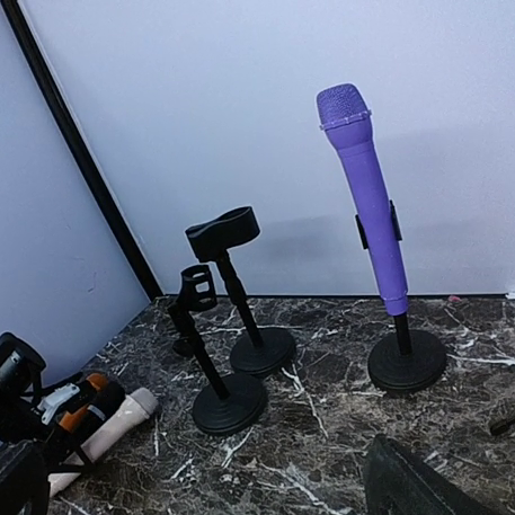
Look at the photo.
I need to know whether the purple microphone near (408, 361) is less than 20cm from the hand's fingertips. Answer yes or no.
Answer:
no
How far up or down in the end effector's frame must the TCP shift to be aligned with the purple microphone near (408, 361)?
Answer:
down 20.7cm
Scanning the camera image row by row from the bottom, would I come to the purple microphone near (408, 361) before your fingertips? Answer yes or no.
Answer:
no
